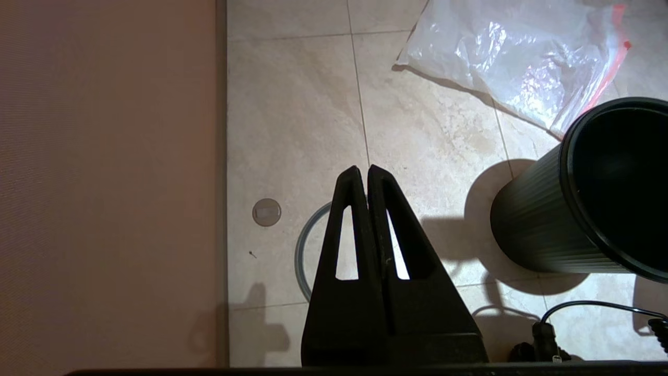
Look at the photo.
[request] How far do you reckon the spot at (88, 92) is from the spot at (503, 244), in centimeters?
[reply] About 69.4cm
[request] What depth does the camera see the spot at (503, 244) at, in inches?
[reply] About 26.4in
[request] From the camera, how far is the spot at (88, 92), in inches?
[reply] About 12.5in
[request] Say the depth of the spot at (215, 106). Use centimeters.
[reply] About 69.5cm
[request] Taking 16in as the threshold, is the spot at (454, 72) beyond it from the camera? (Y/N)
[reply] Y
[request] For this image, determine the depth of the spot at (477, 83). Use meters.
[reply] About 0.771m
